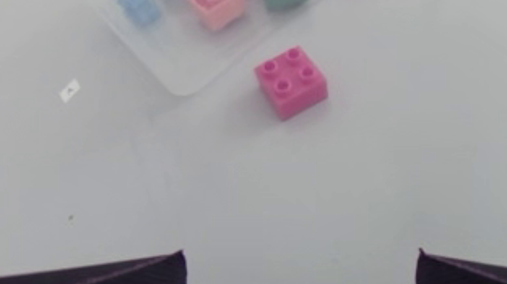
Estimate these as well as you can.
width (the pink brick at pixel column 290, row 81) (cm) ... 3.4
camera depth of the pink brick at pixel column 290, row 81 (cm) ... 20.0
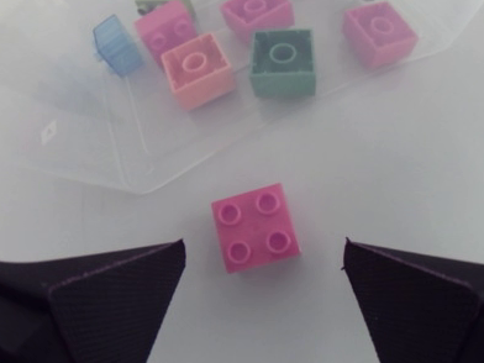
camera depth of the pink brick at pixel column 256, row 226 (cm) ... 11.2
